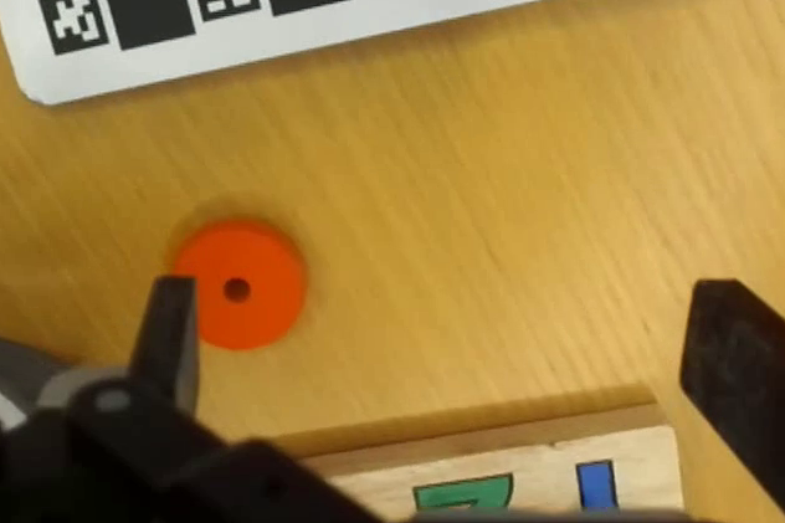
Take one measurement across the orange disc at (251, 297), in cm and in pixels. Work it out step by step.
Physical span ~ 3.8 cm
Opposite edges: (213, 220), (274, 342)
Span in pixels = sqrt((274 - 213)**2 + (342 - 220)**2) = 136 px
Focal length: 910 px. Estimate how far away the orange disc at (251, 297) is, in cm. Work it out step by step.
Depth = focal length * physical span / span in pixels = 910 * 3.8 / 136 = 25.4 cm
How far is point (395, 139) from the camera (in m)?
0.244
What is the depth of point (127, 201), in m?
0.254
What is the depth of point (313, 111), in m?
0.243
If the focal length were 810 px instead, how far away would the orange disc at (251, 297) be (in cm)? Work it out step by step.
Depth = focal length * physical span / span in pixels = 810 * 3.8 / 136 = 22.6 cm
